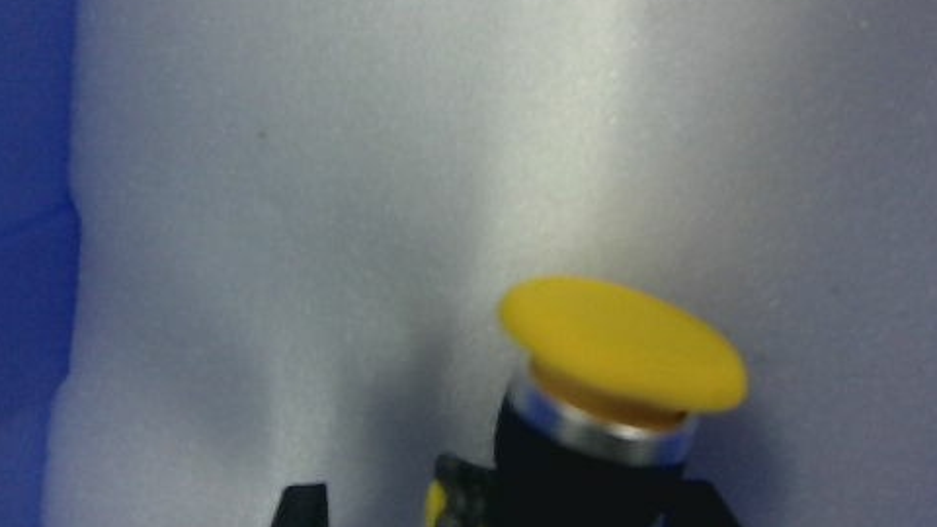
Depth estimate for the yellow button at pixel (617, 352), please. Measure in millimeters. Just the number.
144
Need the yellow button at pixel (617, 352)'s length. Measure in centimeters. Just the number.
4.1
